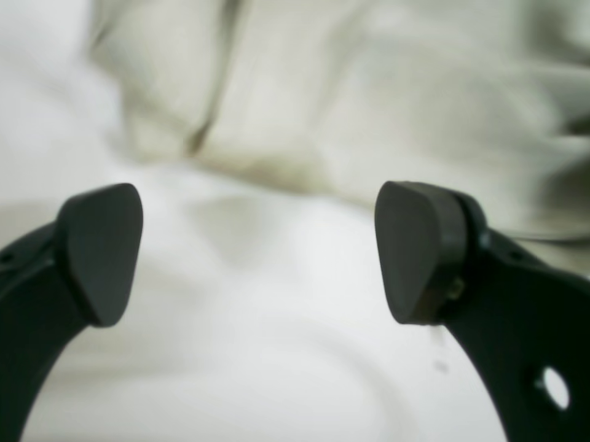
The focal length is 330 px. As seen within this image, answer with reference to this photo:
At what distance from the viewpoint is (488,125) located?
15.9 cm

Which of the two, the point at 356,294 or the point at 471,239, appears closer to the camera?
the point at 471,239

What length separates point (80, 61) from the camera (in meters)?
0.18

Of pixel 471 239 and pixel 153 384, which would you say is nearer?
pixel 471 239

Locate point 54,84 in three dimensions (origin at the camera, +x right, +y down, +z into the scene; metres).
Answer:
(-0.135, -0.077, 0.177)

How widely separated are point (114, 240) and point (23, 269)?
0.03m

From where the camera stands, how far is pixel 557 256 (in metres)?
0.16

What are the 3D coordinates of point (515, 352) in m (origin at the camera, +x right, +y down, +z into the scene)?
(0.041, 0.025, 0.065)

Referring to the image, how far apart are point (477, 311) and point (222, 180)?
5.17 inches

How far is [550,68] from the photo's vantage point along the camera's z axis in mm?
152

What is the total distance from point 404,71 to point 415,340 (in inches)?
5.06

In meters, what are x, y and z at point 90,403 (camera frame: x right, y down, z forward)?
(-0.120, 0.107, 0.184)

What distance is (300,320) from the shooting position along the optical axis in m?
0.17

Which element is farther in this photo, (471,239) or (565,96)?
(565,96)

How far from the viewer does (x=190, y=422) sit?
18.0 centimetres

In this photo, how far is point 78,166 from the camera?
7.00 inches

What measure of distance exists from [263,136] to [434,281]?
119 millimetres

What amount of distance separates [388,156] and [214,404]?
159 millimetres

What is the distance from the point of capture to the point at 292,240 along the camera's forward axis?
0.17 m

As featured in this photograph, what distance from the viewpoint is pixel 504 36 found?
154 millimetres

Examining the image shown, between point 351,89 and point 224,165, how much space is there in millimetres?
73
